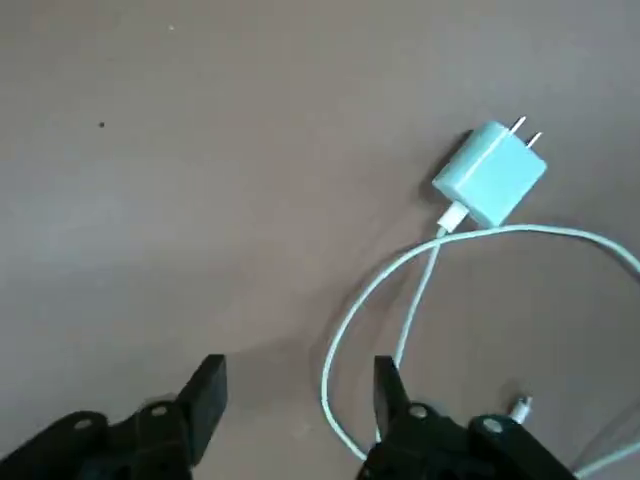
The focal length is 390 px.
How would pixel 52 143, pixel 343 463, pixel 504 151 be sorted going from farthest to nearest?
pixel 343 463 → pixel 52 143 → pixel 504 151

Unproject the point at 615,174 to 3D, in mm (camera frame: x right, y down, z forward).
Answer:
(177, -43, 232)

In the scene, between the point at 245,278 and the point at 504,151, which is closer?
the point at 504,151

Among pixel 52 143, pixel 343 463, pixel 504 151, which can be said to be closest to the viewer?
pixel 504 151

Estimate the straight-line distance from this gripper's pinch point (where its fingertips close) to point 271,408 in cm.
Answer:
11.0

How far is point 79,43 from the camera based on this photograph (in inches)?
8.49

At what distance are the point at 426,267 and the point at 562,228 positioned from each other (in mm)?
86

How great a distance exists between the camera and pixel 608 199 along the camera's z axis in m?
0.234

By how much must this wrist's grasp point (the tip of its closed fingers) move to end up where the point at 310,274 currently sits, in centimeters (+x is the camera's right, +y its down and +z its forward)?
(0.1, -3.3, 8.1)

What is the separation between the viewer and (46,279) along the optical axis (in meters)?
0.234

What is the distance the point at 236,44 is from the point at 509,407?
280 millimetres

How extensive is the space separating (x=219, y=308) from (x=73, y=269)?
0.299 ft

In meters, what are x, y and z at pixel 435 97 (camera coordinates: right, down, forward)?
(0.066, -0.086, 0.224)

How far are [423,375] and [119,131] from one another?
0.776 ft

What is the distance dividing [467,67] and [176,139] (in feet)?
0.567

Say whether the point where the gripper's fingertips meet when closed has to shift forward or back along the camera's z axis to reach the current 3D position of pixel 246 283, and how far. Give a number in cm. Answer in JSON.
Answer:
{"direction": "forward", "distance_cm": 8.1}

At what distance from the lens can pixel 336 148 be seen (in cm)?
22.6

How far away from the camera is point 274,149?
226 millimetres

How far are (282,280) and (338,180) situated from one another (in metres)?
0.069

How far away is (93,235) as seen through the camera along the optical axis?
231 mm

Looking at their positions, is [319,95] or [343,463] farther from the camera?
[343,463]

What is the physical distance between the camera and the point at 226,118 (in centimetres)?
22.3

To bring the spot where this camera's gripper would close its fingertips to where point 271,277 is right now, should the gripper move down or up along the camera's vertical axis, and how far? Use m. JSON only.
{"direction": "up", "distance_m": 0.031}

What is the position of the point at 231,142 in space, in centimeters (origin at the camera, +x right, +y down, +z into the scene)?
(-5.2, -6.0, 22.5)

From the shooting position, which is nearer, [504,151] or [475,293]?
[504,151]

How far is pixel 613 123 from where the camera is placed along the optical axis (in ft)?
0.746

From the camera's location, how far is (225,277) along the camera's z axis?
0.774 feet
